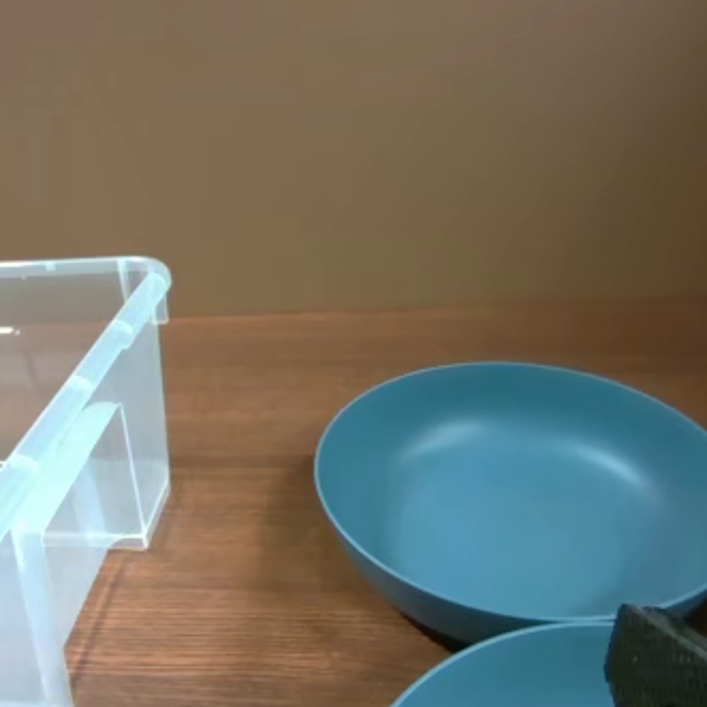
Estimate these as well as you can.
### Measure the sideways offset of the blue bowl at pixel <537, 500> from the jaws.
1) right 13.2 centimetres
2) left 13.2 centimetres
1) right 13.2 centimetres

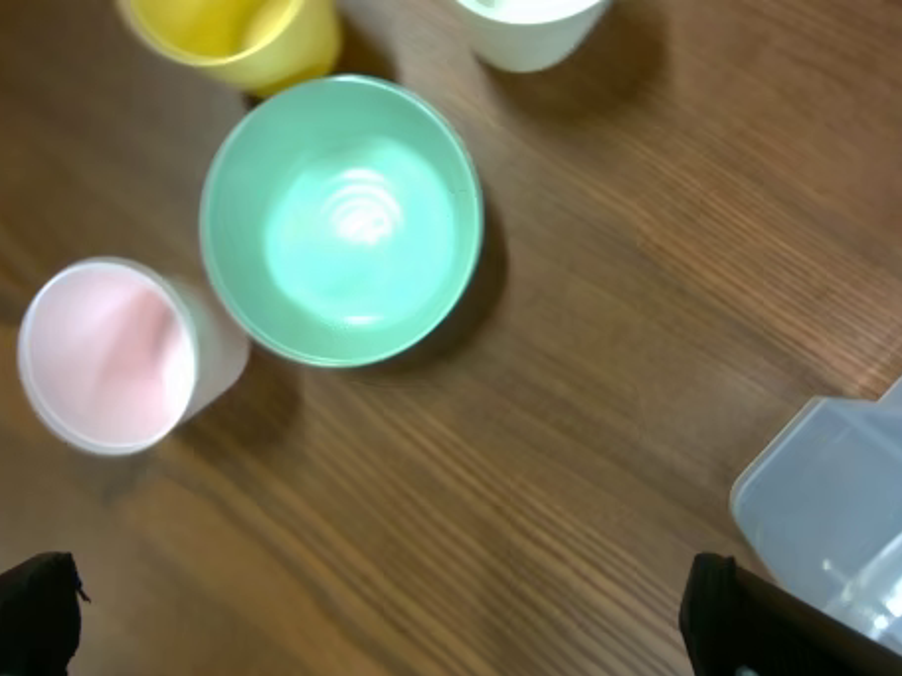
### Measure the sideways offset of the mint green bowl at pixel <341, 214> from the jaws.
1) right 2.1 centimetres
2) left 2.1 centimetres
2) left 2.1 centimetres

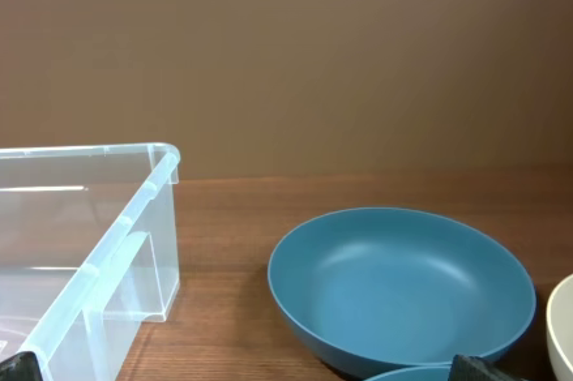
### Measure the sideways offset of the blue bowl at pixel <403, 291> from the jaws.
1) left 13.2 centimetres
2) right 13.2 centimetres
2) right 13.2 centimetres

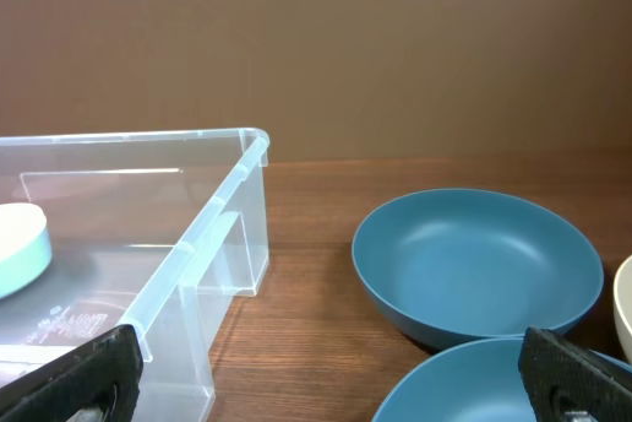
### Measure the sideways offset of the blue bowl at pixel <479, 268> from the jaws.
1) right 13.2 centimetres
2) left 13.2 centimetres
1) right 13.2 centimetres

